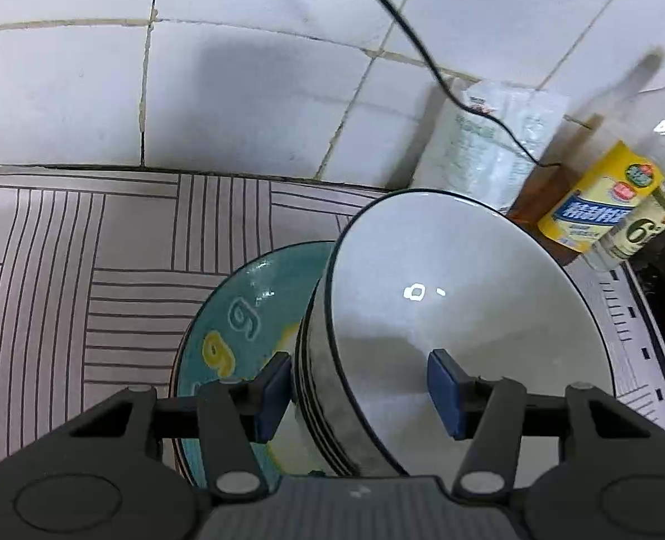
From where the camera sits, does pixel <185, 227> lie nearer than the top bowl at <453, 300>? Write 1 for yes and 0 for no.
Answer: 0
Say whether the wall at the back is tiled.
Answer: Yes, the wall is covered in white tiles.
Could you work out the distance between the teal patterned plate at <241, 312> and the top bowl at <453, 300>? Roughly is fine.
Answer: ~120 millimeters.
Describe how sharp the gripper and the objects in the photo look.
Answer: The image is mostly in clear focus, with the gripper and objects looking reasonably sharp.
What is the depth value of pixel <620, 126>? Roughly is fine.
Answer: ~288 millimeters.
What is the distance between the camera and the teal patterned plate at <241, 312>? Roughly is fine.
Answer: ~228 millimeters.
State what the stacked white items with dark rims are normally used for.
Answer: Holding or serving food
